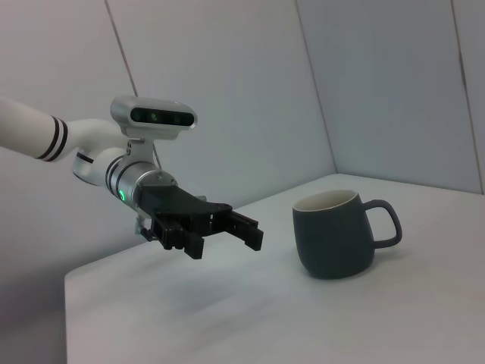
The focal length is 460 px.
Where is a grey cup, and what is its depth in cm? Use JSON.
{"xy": [337, 233], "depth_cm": 52.4}
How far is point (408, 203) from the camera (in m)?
0.724
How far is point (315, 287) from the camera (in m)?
0.534
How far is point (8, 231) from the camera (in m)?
0.822
